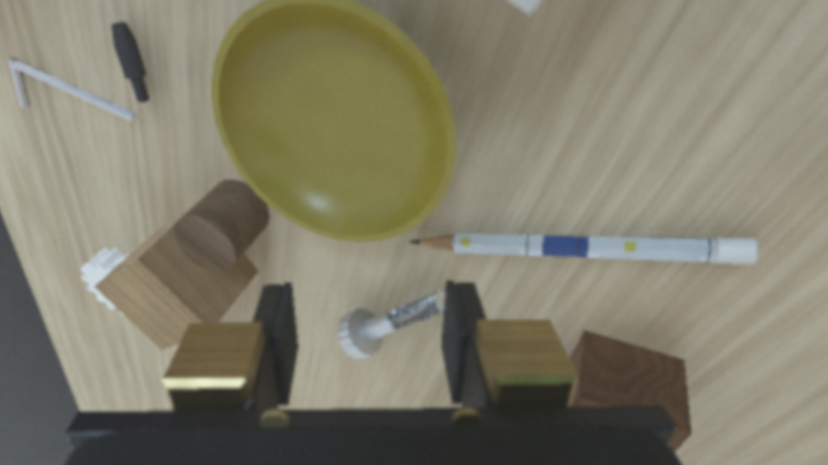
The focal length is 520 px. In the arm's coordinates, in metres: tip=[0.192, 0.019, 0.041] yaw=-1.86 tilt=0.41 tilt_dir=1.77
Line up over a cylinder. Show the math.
Cylinder: pixel (221, 225)
Going straight down, the gripper lands at: (431, 192)
Gap right in the picture ≈ -0.086 m
Gap up in the picture ≈ -0.030 m
Picture right, in the arm's axes = (cos(yaw), sin(yaw)) = (cos(-1.86), sin(-1.86)) = (-0.285, -0.958)
Picture up, in the arm's axes = (-sin(yaw), cos(yaw)) = (0.958, -0.285)
Move = gap right * picture right + gap up * picture up = -0.086 * (-0.285, -0.958) + (-0.030) * (0.958, -0.285) = (-0.004, 0.091) m
Goal = tip + move = (0.192, 0.019) + (-0.004, 0.091) = (0.188, 0.110) m
Distance to move = sqrt((-0.004)^2 + 0.091^2) = 0.091 m
Lined up already (within 0.02 m)? 0.091 >= 0.02, so no
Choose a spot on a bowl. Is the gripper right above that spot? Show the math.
Bowl: pixel (333, 116)
Going straight down, the gripper lands at: (431, 192)
Gap right in the picture ≈ -0.043 m
Gap up in the picture ≈ 0.015 m
Picture right, in the arm's axes = (cos(yaw), sin(yaw)) = (cos(-1.86), sin(-1.86)) = (-0.285, -0.958)
Picture up, in the arm's axes = (-sin(yaw), cos(yaw)) = (0.958, -0.285)
Move = gap right * picture right + gap up * picture up = -0.043 * (-0.285, -0.958) + 0.015 * (0.958, -0.285) = (0.027, 0.037) m
Goal = tip + move = (0.192, 0.019) + (0.027, 0.037) = (0.219, 0.056) m
Distance to move = sqrt(0.027^2 + 0.037^2) = 0.046 m
Lined up (within 0.02 m)? 0.046 >= 0.02, so no
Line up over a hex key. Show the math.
Hex key: pixel (60, 84)
Going straight down, the gripper lands at: (431, 192)
Gap right in the picture ≈ -0.178 m
Gap up in the picture ≈ 0.008 m
Picture right, in the arm's axes = (cos(yaw), sin(yaw)) = (cos(-1.86), sin(-1.86)) = (-0.285, -0.958)
Picture up, in the arm's axes = (-sin(yaw), cos(yaw)) = (0.958, -0.285)
Move = gap right * picture right + gap up * picture up = -0.178 * (-0.285, -0.958) + 0.008 * (0.958, -0.285) = (0.058, 0.168) m
Goal = tip + move = (0.192, 0.019) + (0.058, 0.168) = (0.250, 0.187) m
Distance to move = sqrt(0.058^2 + 0.168^2) = 0.178 m
Lined up already (within 0.02 m)? 0.178 >= 0.02, so no
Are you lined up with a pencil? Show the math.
Pencil: pixel (602, 247)
Going straight down, the gripper lands at: (431, 192)
Gap right in the picture ≈ 0.061 m
Gap up in the picture ≈ -0.016 m
Picture right, in the arm's axes = (cos(yaw), sin(yaw)) = (cos(-1.86), sin(-1.86)) = (-0.285, -0.958)
Picture up, in the arm's axes = (-sin(yaw), cos(yaw)) = (0.958, -0.285)
Move = gap right * picture right + gap up * picture up = 0.061 * (-0.285, -0.958) + (-0.016) * (0.958, -0.285) = (-0.033, -0.054) m
Goal = tip + move = (0.192, 0.019) + (-0.033, -0.054) = (0.159, -0.035) m
Distance to move = sqrt((-0.033)^2 + (-0.054)^2) = 0.063 m
Lined up (within 0.02 m)? 0.063 >= 0.02, so no
